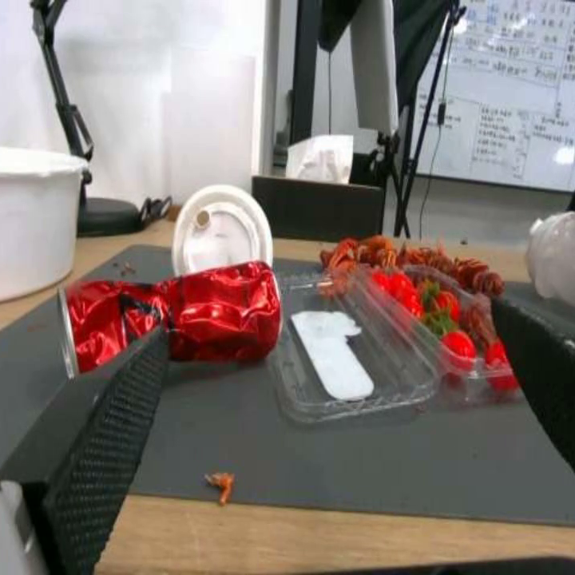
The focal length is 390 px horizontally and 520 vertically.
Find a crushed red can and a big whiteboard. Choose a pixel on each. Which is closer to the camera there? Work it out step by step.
Crushed red can: at (220, 314), depth ≈ 24.9 cm
Big whiteboard: at (544, 77), depth ≈ 237.3 cm
Depths: 24.9 < 237.3
Closer to the camera: crushed red can
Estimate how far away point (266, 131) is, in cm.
81.2
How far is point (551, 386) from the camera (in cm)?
9.2
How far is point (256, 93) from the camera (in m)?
0.718
